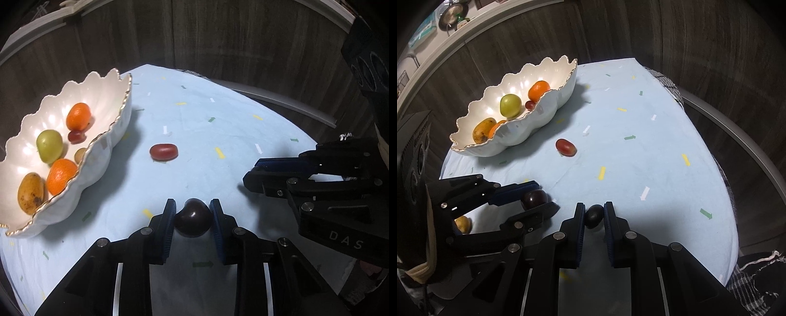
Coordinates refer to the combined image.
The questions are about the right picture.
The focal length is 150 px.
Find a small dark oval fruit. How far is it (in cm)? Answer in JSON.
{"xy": [593, 216], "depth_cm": 11.8}
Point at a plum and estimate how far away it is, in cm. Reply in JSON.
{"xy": [534, 198], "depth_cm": 13.4}
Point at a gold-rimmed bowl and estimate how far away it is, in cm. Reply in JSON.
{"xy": [523, 131], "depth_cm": 17.2}
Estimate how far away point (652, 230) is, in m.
0.116
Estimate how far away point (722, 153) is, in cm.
28.6
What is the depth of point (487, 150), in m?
0.164
